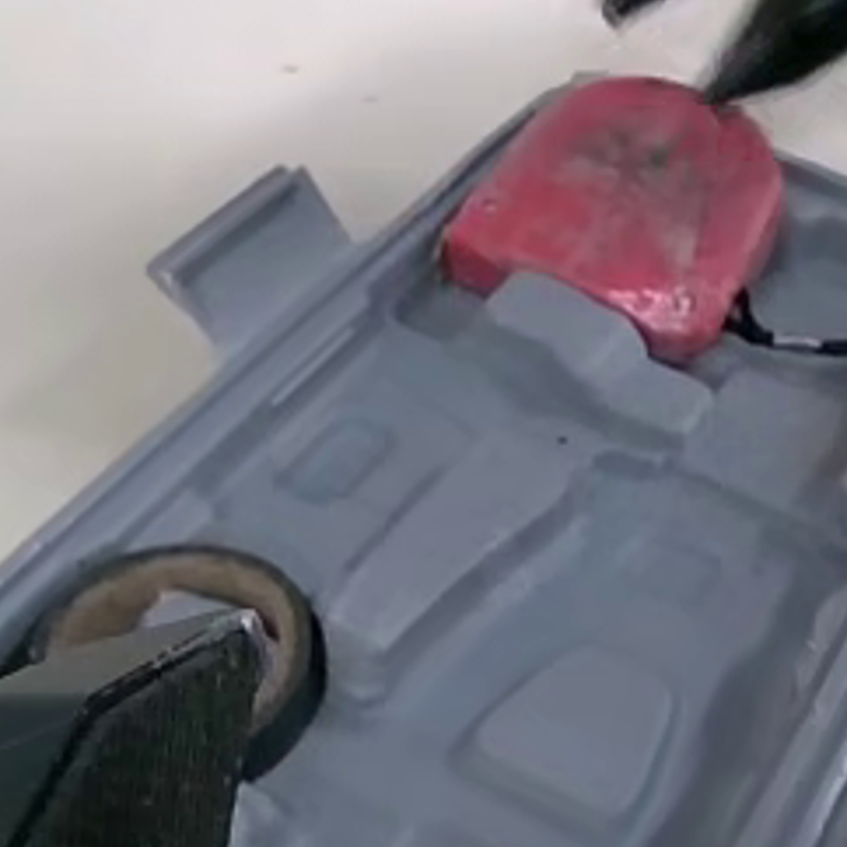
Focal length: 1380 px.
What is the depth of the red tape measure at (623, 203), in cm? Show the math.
Actual size ~ 6.1 cm
Edge pixels: (500, 160), (767, 254)
Size in pixels = sqrt((767 - 500)**2 + (254 - 160)**2) = 283 px
Depth = focal length * actual size / size in pixels = 1380 * 6.1 / 283 = 29.7 cm
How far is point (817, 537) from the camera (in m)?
0.245
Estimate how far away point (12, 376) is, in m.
0.262
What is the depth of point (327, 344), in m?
0.257
